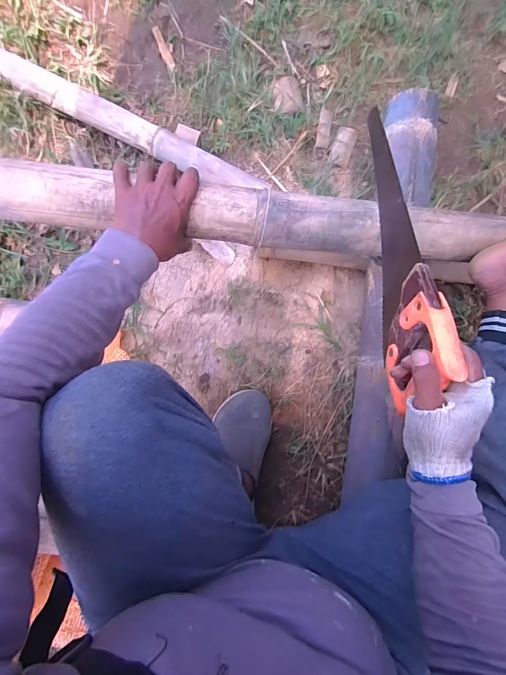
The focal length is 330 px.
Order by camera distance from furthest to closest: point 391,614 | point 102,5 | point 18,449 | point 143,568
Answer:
point 102,5 → point 391,614 → point 143,568 → point 18,449

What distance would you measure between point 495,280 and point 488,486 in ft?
0.97

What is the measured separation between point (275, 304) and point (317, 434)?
268 mm

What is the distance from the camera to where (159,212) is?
0.41 m

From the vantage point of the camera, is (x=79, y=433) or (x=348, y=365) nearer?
(x=79, y=433)

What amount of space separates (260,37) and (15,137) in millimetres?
641

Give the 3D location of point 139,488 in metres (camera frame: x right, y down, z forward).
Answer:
(-0.089, 0.118, 0.262)

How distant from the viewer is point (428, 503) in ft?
1.11

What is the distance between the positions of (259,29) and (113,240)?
84.5 cm

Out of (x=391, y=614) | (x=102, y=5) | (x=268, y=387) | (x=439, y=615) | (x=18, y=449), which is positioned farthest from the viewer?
(x=102, y=5)

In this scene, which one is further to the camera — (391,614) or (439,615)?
(391,614)

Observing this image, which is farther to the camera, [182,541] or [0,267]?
[0,267]

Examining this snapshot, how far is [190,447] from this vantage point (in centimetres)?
29.5

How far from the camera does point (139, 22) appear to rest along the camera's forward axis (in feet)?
2.67

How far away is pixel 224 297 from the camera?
27.26 inches

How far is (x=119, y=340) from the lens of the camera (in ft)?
2.07

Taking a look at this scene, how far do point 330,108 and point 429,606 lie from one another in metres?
0.96

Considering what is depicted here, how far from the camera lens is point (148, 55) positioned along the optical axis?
0.81m

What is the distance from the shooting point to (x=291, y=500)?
0.64 m

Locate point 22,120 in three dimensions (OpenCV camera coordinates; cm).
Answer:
(-50.3, -47.4, 72.9)

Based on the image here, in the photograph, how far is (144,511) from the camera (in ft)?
0.89

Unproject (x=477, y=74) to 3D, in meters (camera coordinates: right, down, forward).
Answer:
(0.566, -0.662, 0.842)

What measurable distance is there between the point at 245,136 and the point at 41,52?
0.49 m
